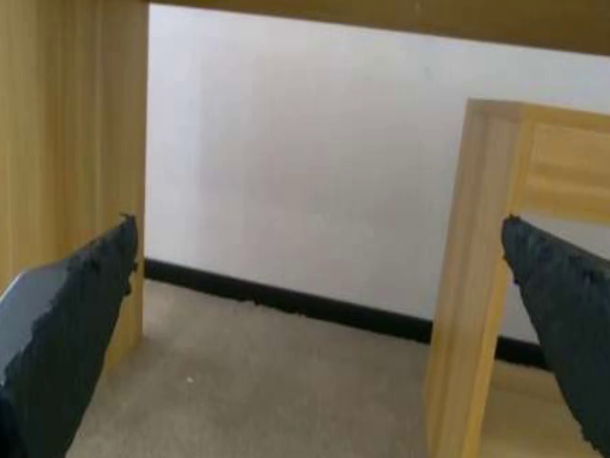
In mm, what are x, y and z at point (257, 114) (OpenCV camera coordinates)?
(-116, -210, 1101)

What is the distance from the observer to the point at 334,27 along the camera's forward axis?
3.405 ft

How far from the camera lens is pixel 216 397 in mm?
828

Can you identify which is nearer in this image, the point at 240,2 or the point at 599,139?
the point at 599,139

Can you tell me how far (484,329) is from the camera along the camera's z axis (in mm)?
518

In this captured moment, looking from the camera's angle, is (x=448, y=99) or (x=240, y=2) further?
(x=448, y=99)

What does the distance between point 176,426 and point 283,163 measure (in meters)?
0.54

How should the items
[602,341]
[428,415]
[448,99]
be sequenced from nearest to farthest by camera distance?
[602,341] < [428,415] < [448,99]

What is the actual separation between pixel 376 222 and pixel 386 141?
14.7 cm

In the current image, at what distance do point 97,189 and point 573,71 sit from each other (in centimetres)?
96.3

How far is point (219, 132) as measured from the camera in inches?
44.25

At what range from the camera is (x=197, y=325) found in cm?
104.0

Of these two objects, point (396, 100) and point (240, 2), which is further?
point (396, 100)

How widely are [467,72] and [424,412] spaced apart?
0.56m

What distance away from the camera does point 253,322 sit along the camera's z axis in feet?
3.58

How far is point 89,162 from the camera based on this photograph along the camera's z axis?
71.7 centimetres

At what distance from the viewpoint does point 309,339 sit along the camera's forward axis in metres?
1.06

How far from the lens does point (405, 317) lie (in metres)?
1.11

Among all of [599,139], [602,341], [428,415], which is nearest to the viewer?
[602,341]

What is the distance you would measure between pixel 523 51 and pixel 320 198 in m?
0.50

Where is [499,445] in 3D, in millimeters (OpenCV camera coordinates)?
(284, 238, 660)

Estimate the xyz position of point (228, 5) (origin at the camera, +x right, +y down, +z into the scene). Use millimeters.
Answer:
(-140, -305, 816)

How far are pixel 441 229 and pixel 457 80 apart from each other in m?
0.26
